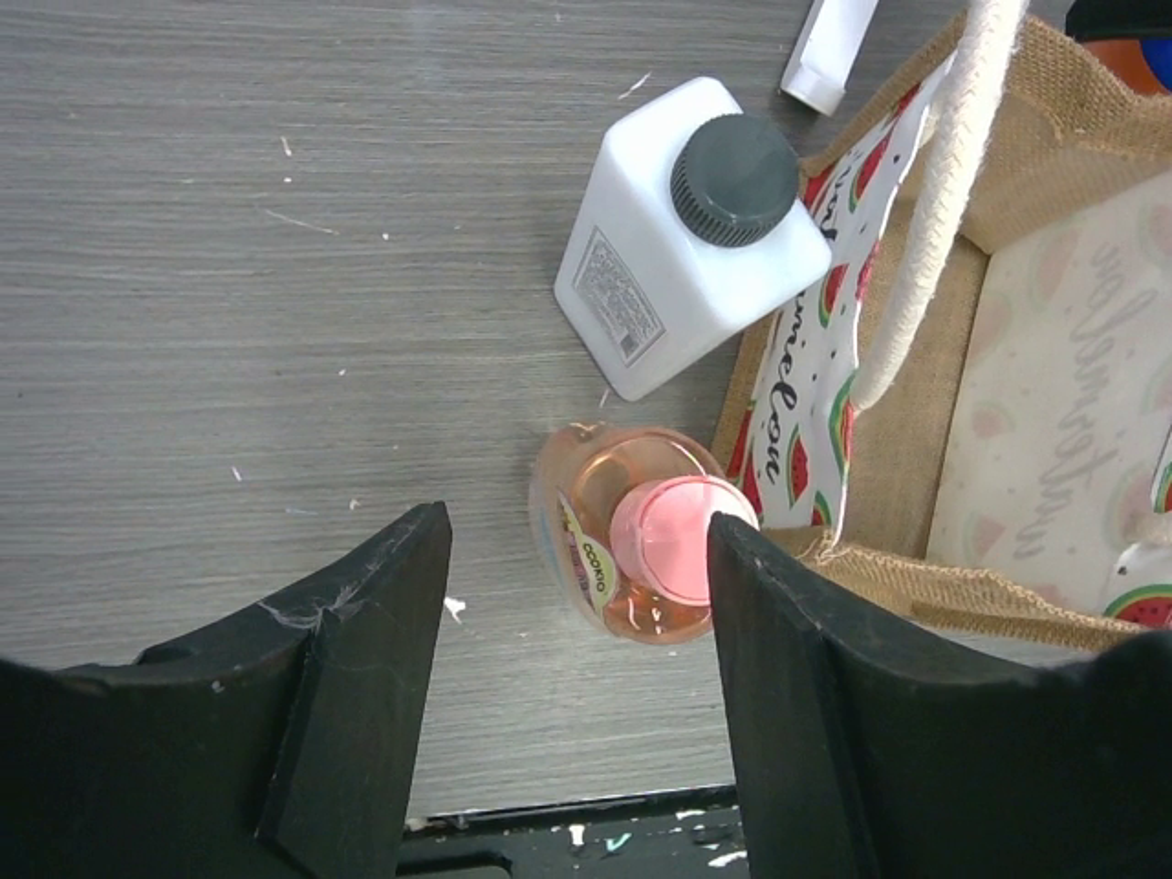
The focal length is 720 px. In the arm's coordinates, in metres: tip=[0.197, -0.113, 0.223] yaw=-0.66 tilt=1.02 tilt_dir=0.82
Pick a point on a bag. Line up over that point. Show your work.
Bag: at (1075, 138)
Spot straight below the gripper: (517, 531)
Error right in the image ≈ 0.220 m
Error up in the image ≈ 0.163 m
Image right, in the arm's axes = (cos(yaw), sin(yaw)) = (cos(-0.66), sin(-0.66)) = (0.790, -0.613)
Image up, in the arm's axes = (-sin(yaw), cos(yaw)) = (0.613, 0.790)
Move = error right × image right + error up × image up = 0.220 × (0.790, -0.613) + 0.163 × (0.613, 0.790) = (0.274, -0.006) m
Target = tip + move = (0.197, -0.113) + (0.274, -0.006) = (0.471, -0.119) m
Distance to move = √(0.274² + (-0.006)²) = 0.274 m
Lined up before the move (within 0.02 m)? 0.274 ≥ 0.02, so no
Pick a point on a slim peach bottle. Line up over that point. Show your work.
Slim peach bottle: at (599, 504)
Spot straight below the gripper: (517, 531)
Error right in the image ≈ 0.012 m
Error up in the image ≈ 0.007 m
Image right, in the arm's axes = (cos(yaw), sin(yaw)) = (cos(-0.66), sin(-0.66)) = (0.790, -0.613)
Image up, in the arm's axes = (-sin(yaw), cos(yaw)) = (0.613, 0.790)
Move = error right × image right + error up × image up = 0.012 × (0.790, -0.613) + 0.007 × (0.613, 0.790) = (0.014, -0.002) m
Target = tip + move = (0.197, -0.113) + (0.014, -0.002) = (0.211, -0.115) m
Distance to move = √(0.014² + (-0.002)²) = 0.014 m
Lined up before the move (within 0.02 m)? 0.014 < 0.02, so yes
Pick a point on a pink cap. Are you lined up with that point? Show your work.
Pink cap: at (661, 520)
Spot straight below the gripper: (517, 531)
Error right in the image ≈ 0.022 m
Error up in the image ≈ 0.002 m
Image right, in the arm's axes = (cos(yaw), sin(yaw)) = (cos(-0.66), sin(-0.66)) = (0.790, -0.613)
Image up, in the arm's axes = (-sin(yaw), cos(yaw)) = (0.613, 0.790)
Move = error right × image right + error up × image up = 0.022 × (0.790, -0.613) + 0.002 × (0.613, 0.790) = (0.019, -0.012) m
Target = tip + move = (0.197, -0.113) + (0.019, -0.012) = (0.216, -0.125) m
Distance to move = √(0.019² + (-0.012)²) = 0.022 m
Lined up (within 0.02 m)? 0.022 ≥ 0.02, so no
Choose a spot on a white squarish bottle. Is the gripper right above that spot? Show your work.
White squarish bottle: at (693, 238)
Spot straight below the gripper: (517, 531)
Error right in the image ≈ 0.041 m
Error up in the image ≈ 0.086 m
Image right, in the arm's axes = (cos(yaw), sin(yaw)) = (cos(-0.66), sin(-0.66)) = (0.790, -0.613)
Image up, in the arm's axes = (-sin(yaw), cos(yaw)) = (0.613, 0.790)
Move = error right × image right + error up × image up = 0.041 × (0.790, -0.613) + 0.086 × (0.613, 0.790) = (0.085, 0.043) m
Target = tip + move = (0.197, -0.113) + (0.085, 0.043) = (0.282, -0.070) m
Distance to move = √(0.085² + 0.043²) = 0.095 m
Lined up (within 0.02 m)? 0.095 ≥ 0.02, so no
